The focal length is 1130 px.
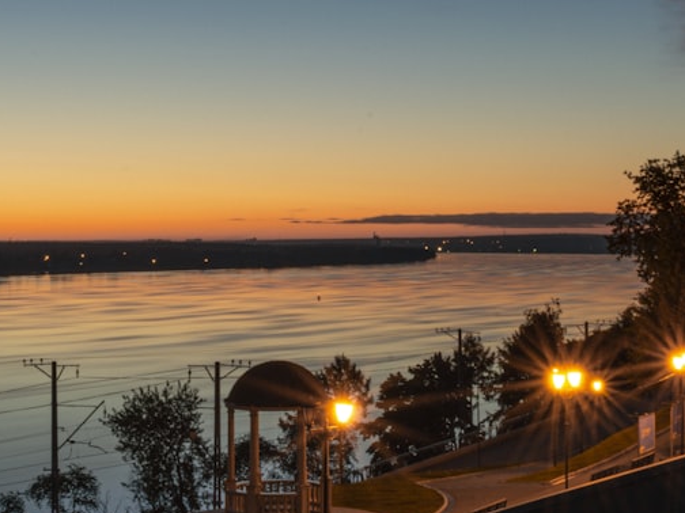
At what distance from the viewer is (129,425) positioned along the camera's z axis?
70110mm

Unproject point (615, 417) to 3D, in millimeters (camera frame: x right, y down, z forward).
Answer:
(16033, 9465, 67122)

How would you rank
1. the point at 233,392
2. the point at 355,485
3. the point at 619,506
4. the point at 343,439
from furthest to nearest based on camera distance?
the point at 343,439 > the point at 355,485 > the point at 233,392 > the point at 619,506

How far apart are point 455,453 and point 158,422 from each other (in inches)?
1010

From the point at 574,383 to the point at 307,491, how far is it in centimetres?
621

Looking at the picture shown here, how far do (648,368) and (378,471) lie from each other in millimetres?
19396

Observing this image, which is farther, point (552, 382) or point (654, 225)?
point (654, 225)

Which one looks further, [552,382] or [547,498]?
[552,382]

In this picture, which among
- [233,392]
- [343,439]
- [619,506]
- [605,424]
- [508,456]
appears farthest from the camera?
[343,439]

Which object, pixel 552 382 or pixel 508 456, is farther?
pixel 508 456

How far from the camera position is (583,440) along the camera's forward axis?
60363mm

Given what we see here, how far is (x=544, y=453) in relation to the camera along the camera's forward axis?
5165cm

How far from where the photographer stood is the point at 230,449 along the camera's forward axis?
2680 centimetres

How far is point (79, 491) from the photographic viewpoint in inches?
3076

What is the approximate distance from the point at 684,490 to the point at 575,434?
52.1 meters

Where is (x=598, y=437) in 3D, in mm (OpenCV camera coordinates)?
(13844, 9797, 61672)

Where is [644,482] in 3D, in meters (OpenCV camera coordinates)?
(3.01, 2.25, 11.37)

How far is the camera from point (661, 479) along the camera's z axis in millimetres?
11313

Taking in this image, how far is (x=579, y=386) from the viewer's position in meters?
24.3

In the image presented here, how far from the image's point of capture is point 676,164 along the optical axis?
172 feet

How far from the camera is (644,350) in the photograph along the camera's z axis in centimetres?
5854

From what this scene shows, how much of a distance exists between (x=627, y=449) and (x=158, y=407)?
40939 millimetres

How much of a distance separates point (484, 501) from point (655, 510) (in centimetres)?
1680
